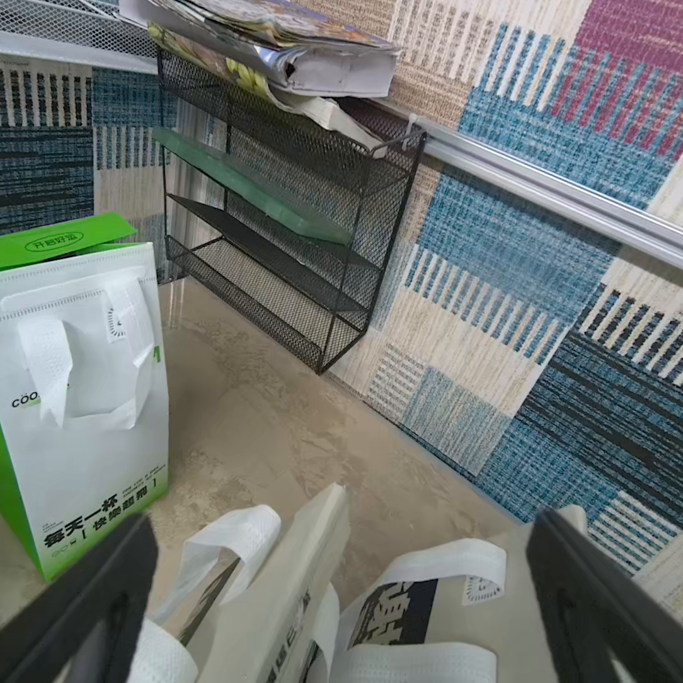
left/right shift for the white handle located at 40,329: left by 20 cm
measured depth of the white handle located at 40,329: 28 cm
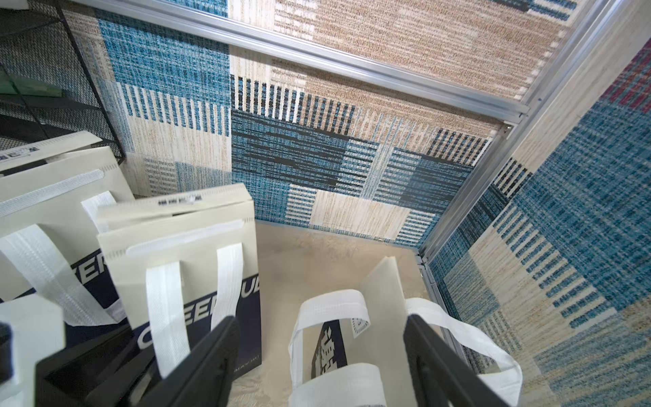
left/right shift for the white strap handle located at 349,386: right by 2 cm
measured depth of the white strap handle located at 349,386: 17 cm
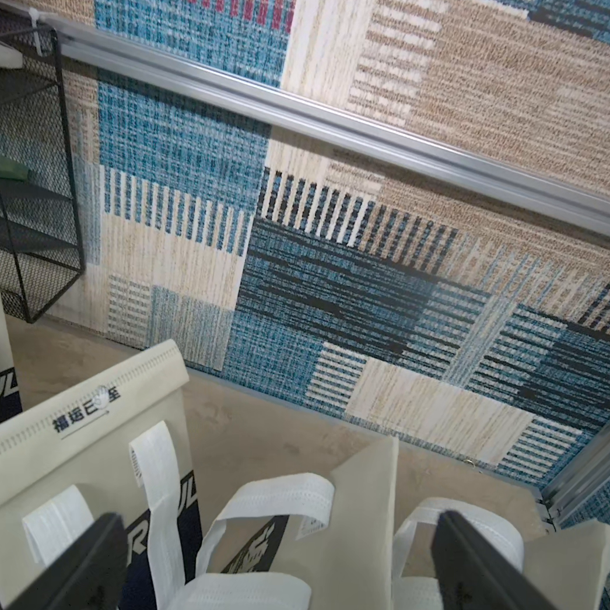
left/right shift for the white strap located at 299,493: right by 1 cm
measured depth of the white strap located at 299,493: 23 cm
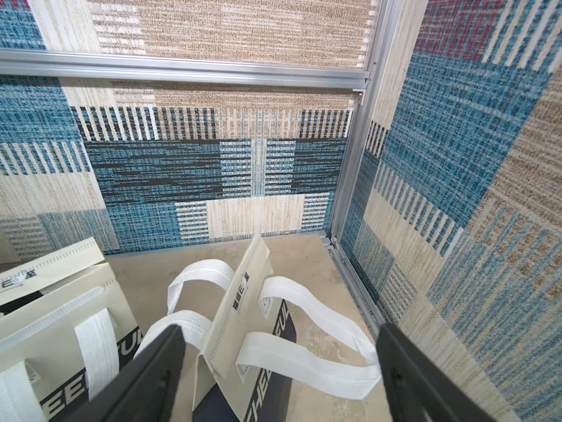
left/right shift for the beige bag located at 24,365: left by 21 cm
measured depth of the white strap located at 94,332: 22 cm
